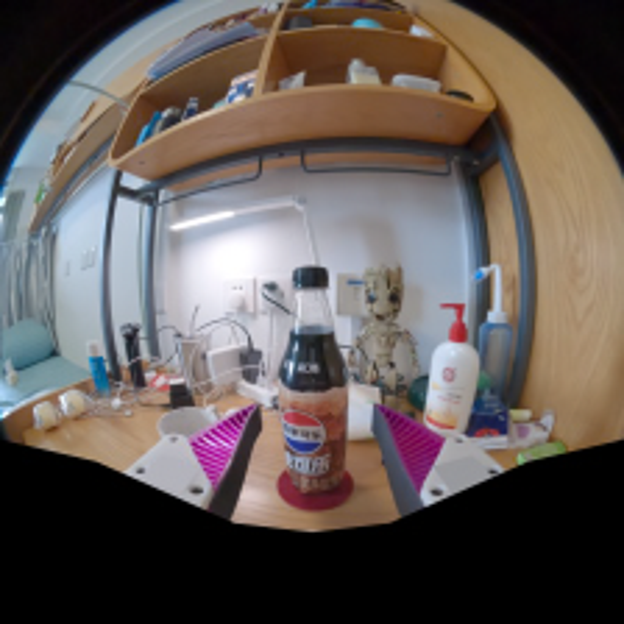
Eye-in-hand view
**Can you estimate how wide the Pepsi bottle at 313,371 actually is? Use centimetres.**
5.3 cm.

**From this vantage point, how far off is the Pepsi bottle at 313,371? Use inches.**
7.1 in.

